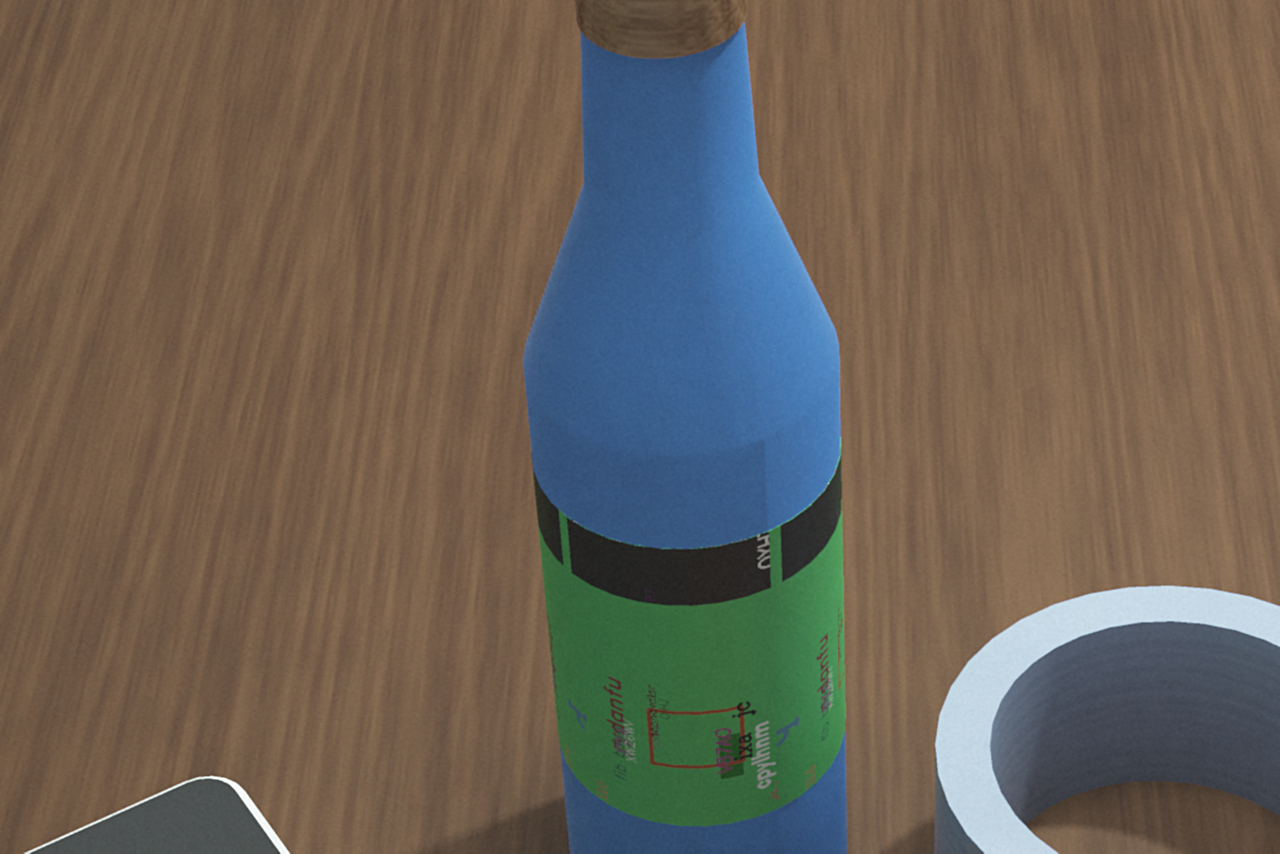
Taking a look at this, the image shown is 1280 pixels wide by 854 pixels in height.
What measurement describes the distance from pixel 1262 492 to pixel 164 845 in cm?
27.7

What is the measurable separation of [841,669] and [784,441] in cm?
7.7

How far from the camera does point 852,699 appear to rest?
0.73 metres

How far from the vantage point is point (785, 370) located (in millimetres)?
590

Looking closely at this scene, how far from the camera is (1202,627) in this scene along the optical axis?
677mm

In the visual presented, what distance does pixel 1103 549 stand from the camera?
76.7cm

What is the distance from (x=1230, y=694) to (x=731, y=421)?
0.520 feet

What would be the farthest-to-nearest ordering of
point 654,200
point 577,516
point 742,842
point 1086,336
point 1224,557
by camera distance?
1. point 1086,336
2. point 1224,557
3. point 742,842
4. point 577,516
5. point 654,200

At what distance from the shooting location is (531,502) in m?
0.79

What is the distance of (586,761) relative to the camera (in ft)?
2.15

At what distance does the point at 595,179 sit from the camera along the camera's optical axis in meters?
0.57

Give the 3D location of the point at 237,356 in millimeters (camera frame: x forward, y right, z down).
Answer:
(842, -105, -18)

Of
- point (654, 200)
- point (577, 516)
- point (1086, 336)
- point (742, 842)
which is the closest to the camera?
point (654, 200)

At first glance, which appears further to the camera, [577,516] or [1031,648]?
[1031,648]

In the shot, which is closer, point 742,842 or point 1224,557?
point 742,842

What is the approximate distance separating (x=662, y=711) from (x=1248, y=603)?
5.31 inches

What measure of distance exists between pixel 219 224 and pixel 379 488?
0.13 m

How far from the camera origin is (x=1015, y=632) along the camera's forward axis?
0.68 metres

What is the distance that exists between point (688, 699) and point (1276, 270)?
0.29 m

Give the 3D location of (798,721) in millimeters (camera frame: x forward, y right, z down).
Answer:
(641, 32, 59)

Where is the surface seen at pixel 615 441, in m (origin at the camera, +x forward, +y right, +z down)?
(0.590, -0.004, 0.003)

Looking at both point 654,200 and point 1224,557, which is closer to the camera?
point 654,200

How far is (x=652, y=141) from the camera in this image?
0.56m
